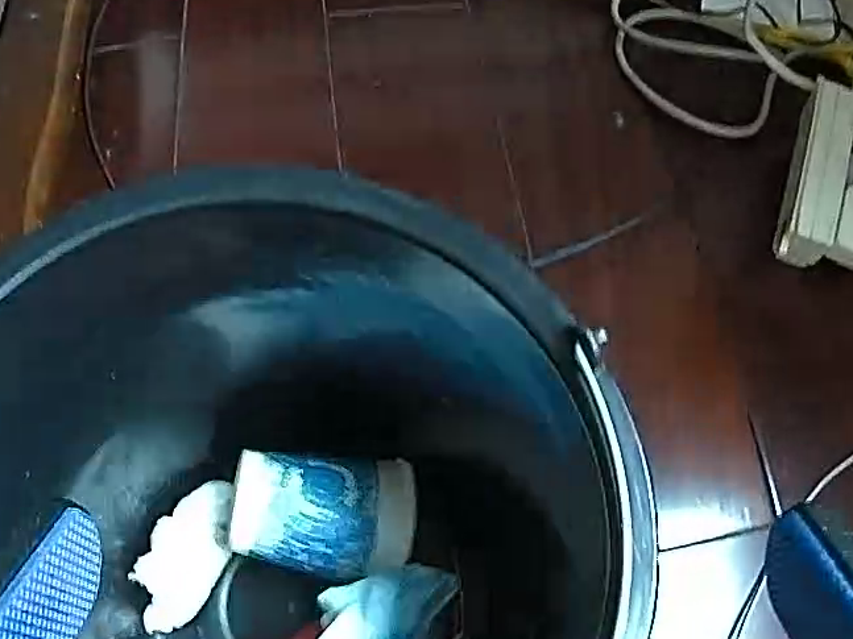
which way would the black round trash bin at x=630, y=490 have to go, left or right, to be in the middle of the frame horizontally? left
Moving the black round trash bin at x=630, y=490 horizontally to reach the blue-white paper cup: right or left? left
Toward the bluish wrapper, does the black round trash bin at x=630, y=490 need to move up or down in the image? down
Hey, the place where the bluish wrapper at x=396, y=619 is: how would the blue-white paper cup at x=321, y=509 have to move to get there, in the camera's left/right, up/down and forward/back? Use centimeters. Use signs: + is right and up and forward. [+3.5, -4.2, -3.1]
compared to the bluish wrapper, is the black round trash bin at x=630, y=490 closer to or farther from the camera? closer
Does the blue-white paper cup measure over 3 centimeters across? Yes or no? Yes
